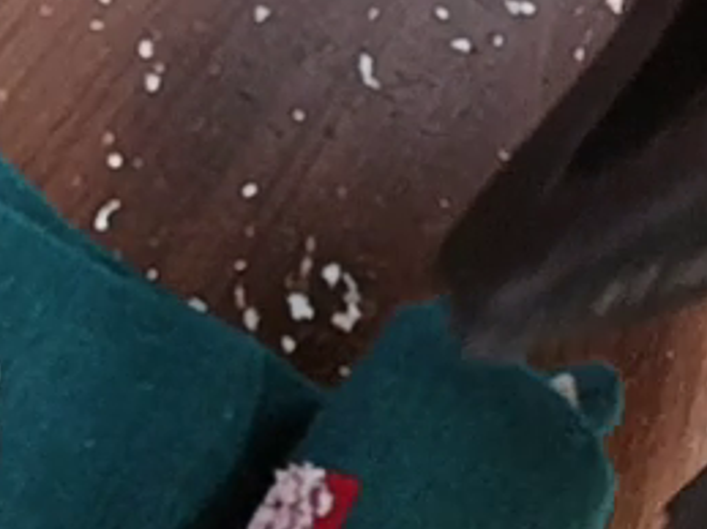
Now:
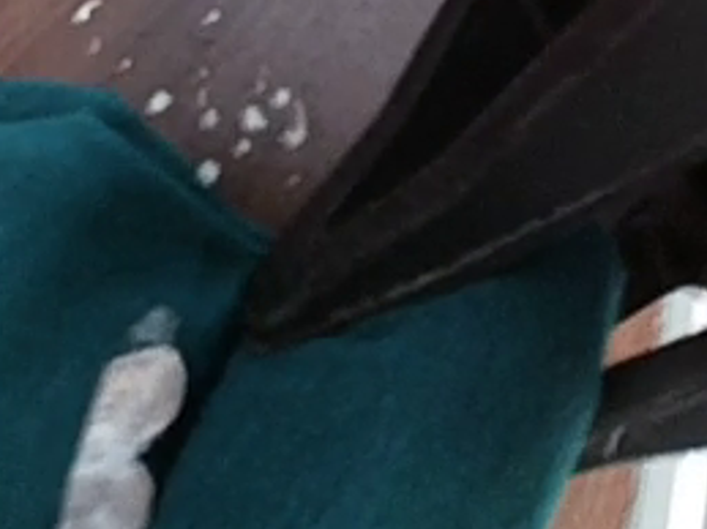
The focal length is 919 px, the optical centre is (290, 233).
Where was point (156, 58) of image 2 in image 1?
[189, 258]
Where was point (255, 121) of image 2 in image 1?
[300, 311]
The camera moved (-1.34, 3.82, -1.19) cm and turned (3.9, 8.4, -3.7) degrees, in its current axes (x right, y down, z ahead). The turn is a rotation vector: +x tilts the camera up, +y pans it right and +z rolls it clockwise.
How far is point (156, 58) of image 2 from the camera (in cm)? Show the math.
In image 1: (189, 258)
Lens distortion: small
Corrected for the turn = (189, 258) rotated by (-3.9, -8.4, 3.7) degrees = (45, 311)
Parallax in y = 311 - 58 = 253 px
Pixels from centre = 311 - 233 = 78 px
Depth = (focal length · move down - pixels from centre · move ahead) / parallax = (919 · 3.82 - 78 · (-1.19)) / 253 = (3510.58 - (-92.82)) / 253 = 3603.4 / 253 = 14.2 cm
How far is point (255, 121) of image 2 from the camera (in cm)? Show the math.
In image 1: (300, 311)
Lens distortion: small
Corrected for the turn = (300, 311) rotated by (-3.9, -8.4, 3.7) degrees = (157, 372)
Parallax in y = 372 - 121 = 251 px
Pixels from centre = 372 - 233 = 139 px
Depth = (focal length · move down - pixels from centre · move ahead) / parallax = (919 · 3.82 - 139 · (-1.19)) / 251 = (3510.58 - (-165.41)) / 251 = 3675.99 / 251 = 14.6 cm
